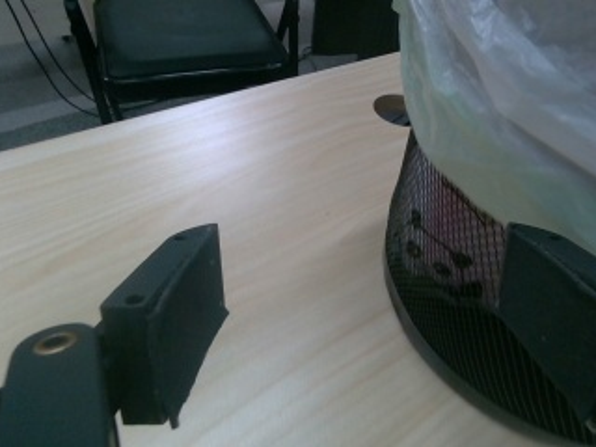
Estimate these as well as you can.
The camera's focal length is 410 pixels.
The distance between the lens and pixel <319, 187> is 28.1 cm.
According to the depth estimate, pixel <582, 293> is 6.9 cm from the camera.
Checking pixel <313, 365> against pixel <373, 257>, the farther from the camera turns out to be pixel <373, 257>.
